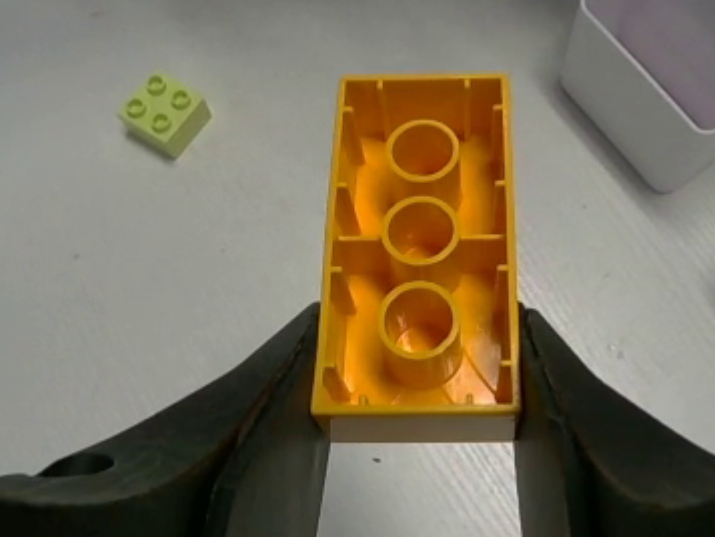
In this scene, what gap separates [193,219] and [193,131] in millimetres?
48

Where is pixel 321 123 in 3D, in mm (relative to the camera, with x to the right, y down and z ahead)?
(-19, -78, 426)

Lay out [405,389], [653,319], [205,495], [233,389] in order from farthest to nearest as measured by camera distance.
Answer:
[653,319] > [405,389] > [233,389] > [205,495]

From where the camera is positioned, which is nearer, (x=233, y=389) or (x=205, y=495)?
(x=205, y=495)

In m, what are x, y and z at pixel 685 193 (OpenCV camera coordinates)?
(0.175, -0.040, 0.400)

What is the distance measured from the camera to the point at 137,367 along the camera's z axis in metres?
0.390

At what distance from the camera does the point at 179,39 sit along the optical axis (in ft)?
1.472

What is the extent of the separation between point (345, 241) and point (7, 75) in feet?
1.244

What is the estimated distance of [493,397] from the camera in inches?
4.93

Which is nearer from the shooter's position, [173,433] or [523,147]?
[173,433]

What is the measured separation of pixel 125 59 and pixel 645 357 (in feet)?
1.053

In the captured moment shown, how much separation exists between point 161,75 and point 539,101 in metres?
0.201

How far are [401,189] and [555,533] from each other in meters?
0.075

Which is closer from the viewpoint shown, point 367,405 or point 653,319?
point 367,405

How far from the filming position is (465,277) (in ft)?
0.449

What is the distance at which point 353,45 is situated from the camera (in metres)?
0.441

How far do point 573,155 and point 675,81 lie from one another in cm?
6.9

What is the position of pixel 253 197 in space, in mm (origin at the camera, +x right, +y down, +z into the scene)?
(-53, -37, 415)

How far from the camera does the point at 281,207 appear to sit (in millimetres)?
412

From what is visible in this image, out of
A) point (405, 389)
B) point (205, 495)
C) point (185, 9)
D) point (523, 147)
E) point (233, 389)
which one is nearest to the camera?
point (205, 495)

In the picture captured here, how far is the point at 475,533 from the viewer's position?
1.166 feet

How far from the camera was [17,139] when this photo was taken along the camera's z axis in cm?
43.4

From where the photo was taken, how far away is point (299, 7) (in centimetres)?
45.1
